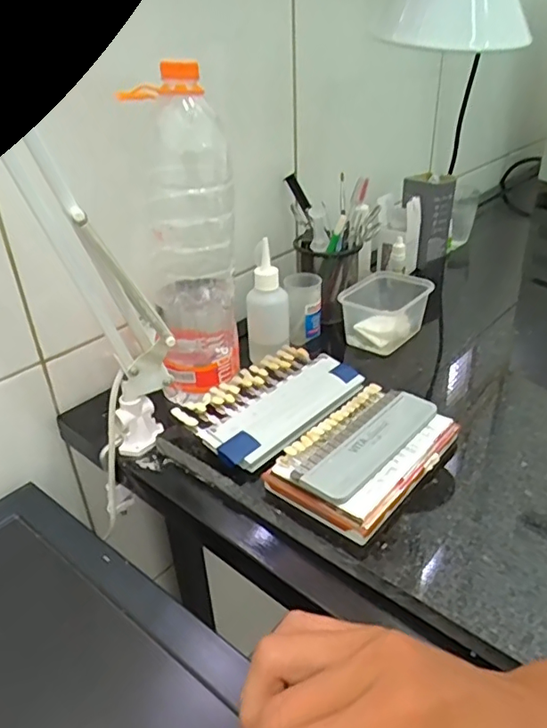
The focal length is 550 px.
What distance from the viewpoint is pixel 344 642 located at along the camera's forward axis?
0.799 ft

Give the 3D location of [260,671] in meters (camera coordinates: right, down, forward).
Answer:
(-0.006, 0.137, 0.242)

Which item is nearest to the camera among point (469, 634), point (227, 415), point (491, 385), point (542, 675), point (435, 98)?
point (542, 675)

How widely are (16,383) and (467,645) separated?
0.457m

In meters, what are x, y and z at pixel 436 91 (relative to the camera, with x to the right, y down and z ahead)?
(0.290, -0.488, 0.973)

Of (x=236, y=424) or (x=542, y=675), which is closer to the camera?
(x=542, y=675)

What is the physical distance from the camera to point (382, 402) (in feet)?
1.625

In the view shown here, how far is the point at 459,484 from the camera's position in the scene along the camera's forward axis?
435 millimetres

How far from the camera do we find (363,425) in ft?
1.503

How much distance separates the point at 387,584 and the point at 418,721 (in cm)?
17.1

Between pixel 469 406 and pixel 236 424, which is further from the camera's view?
pixel 469 406

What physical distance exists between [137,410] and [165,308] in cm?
10.4

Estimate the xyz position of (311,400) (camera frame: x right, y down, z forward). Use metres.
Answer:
(0.036, 0.035, 0.525)

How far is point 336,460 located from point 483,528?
0.382ft

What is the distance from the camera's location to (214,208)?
50.5 centimetres

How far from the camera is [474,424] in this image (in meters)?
1.738

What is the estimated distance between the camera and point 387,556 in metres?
0.378

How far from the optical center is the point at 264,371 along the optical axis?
54.8cm

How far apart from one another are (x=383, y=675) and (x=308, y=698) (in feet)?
0.101

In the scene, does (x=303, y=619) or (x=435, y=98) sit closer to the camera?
(x=303, y=619)

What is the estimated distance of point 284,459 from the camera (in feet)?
1.418

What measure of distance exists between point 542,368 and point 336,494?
51.55 inches

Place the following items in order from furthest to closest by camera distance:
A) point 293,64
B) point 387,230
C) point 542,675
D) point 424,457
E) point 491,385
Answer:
point 491,385 > point 387,230 > point 293,64 > point 424,457 > point 542,675
